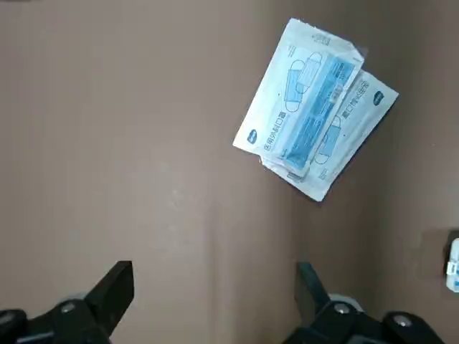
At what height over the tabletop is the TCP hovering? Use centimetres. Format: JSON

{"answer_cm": 39.1}

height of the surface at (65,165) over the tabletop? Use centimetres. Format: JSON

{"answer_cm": 0.0}

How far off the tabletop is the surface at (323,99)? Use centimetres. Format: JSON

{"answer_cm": 2.6}

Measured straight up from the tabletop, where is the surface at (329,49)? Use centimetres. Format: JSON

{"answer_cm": 1.5}

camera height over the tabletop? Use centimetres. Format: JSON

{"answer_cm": 53.5}

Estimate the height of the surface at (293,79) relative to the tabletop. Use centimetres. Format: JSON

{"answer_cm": 1.7}

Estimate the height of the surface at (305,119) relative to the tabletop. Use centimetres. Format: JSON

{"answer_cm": 2.6}

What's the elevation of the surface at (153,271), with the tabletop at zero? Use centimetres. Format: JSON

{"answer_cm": 0.0}

